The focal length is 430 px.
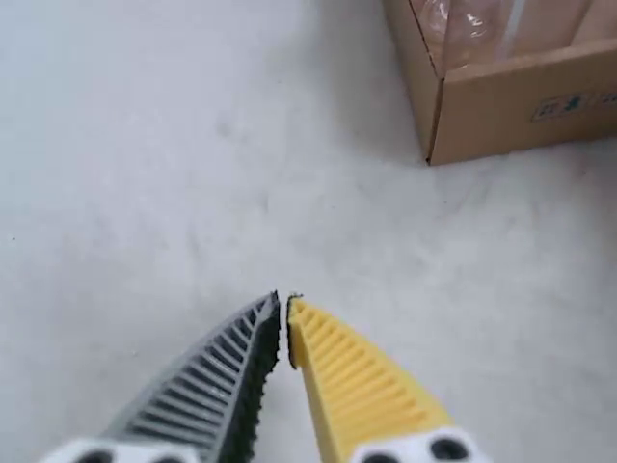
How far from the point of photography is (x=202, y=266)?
18.8 cm

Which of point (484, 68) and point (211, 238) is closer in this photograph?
point (484, 68)

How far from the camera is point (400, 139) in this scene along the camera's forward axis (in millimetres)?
199

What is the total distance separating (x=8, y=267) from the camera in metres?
0.20

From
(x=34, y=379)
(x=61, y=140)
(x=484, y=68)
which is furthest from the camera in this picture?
(x=61, y=140)

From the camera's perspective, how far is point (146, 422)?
83mm

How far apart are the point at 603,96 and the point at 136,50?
233 millimetres

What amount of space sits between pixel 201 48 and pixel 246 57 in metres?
0.03

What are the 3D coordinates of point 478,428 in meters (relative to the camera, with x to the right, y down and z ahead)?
(0.057, 0.066, 0.147)

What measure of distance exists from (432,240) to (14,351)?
18.1cm

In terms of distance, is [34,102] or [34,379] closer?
[34,379]

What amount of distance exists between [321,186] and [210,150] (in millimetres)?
60

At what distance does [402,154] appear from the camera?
19.5 cm

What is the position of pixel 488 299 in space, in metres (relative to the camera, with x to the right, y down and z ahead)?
(0.067, 0.025, 0.164)

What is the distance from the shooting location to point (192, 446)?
7.7 centimetres

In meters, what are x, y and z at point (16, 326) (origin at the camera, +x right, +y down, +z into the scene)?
(-0.127, 0.041, 0.189)

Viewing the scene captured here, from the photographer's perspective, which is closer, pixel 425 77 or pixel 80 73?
pixel 425 77

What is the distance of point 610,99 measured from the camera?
158mm

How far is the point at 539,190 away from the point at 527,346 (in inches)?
2.53

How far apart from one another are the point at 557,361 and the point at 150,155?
0.20 meters

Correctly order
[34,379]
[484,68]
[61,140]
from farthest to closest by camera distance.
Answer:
[61,140] > [34,379] > [484,68]

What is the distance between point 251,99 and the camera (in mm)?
223

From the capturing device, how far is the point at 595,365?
0.491 feet
